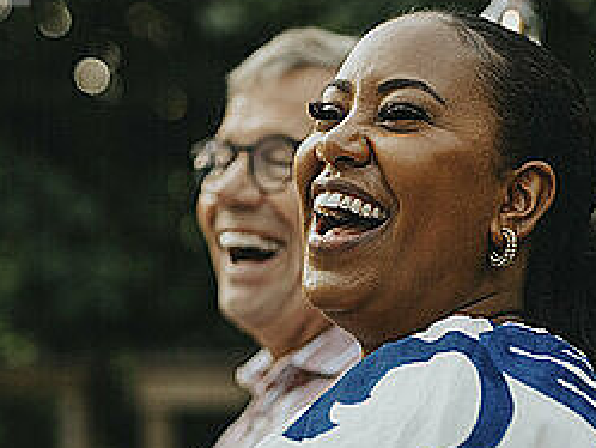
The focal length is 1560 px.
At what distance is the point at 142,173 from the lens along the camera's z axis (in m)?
6.51

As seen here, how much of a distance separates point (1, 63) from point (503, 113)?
4.92 m

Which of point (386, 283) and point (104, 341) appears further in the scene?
point (104, 341)

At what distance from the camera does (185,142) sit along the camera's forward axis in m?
6.50

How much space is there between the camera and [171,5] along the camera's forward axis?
249 inches

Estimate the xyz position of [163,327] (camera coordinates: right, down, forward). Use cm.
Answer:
(-58, 45, 684)

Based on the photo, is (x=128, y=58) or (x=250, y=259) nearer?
(x=250, y=259)

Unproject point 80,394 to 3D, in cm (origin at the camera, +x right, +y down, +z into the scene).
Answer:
(-92, 72, 667)

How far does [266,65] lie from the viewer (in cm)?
263

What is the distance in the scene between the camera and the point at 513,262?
169cm

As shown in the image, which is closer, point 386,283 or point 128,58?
point 386,283

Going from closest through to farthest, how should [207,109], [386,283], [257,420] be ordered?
[386,283]
[257,420]
[207,109]

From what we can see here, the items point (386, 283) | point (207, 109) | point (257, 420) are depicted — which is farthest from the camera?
point (207, 109)

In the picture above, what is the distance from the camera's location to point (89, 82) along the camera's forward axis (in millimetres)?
6459

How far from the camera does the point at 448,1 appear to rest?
4991 millimetres

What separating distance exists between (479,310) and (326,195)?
0.21m

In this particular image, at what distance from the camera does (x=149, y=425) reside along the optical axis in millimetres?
6405

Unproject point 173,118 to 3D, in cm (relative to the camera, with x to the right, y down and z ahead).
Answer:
(-51, -43, 645)

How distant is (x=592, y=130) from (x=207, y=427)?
5.99 meters

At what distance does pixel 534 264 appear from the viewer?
5.69 feet

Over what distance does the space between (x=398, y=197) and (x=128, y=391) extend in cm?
598

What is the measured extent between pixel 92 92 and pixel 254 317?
410 centimetres

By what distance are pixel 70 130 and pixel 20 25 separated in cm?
46
